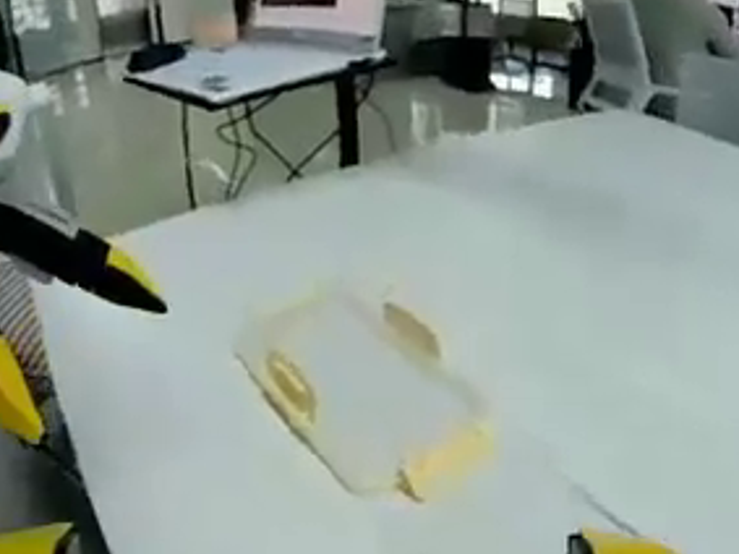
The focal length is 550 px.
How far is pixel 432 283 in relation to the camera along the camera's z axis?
0.480 metres

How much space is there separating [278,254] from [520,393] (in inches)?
10.84

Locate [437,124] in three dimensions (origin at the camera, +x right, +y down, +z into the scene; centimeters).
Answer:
(46.5, -101.8, 359.4)

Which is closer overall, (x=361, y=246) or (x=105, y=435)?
(x=105, y=435)

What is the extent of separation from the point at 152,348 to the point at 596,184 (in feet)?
1.926

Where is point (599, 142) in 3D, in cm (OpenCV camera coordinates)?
(40.2, -23.3, 88.6)

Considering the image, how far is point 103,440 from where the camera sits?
1.029ft

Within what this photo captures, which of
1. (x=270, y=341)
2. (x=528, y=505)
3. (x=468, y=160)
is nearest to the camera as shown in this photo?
(x=528, y=505)

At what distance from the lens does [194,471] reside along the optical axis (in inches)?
11.71

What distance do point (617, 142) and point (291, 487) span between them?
849 mm

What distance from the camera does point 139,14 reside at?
451.8 cm

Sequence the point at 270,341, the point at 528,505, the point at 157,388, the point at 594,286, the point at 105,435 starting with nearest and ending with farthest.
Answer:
the point at 528,505
the point at 105,435
the point at 157,388
the point at 270,341
the point at 594,286

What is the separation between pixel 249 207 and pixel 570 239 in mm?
361

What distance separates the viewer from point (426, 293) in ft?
1.523

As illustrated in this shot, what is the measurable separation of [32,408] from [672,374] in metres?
0.403

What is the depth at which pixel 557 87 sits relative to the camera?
171.19 inches

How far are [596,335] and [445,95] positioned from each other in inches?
166.67

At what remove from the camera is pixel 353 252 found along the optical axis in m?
0.531

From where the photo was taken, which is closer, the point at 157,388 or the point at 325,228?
the point at 157,388

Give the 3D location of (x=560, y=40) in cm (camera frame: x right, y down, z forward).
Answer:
(168.7, -203.7, 430.4)

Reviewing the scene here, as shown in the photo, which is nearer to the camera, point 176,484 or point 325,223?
point 176,484

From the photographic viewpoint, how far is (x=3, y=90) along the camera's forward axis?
211mm

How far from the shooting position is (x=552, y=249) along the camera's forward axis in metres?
0.533
